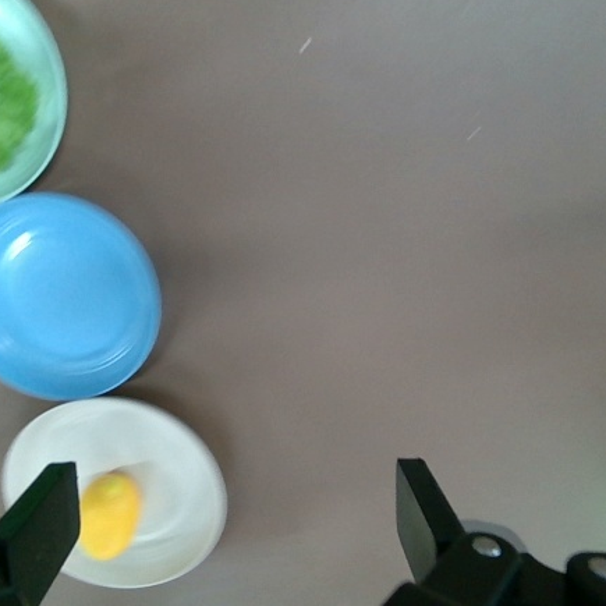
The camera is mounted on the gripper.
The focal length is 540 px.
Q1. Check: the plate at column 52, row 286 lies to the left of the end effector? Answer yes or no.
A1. Yes.

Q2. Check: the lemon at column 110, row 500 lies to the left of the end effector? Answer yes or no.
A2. Yes.

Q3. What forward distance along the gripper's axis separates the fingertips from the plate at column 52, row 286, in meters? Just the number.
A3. 0.34

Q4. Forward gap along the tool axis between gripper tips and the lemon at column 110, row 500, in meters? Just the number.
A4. 0.33

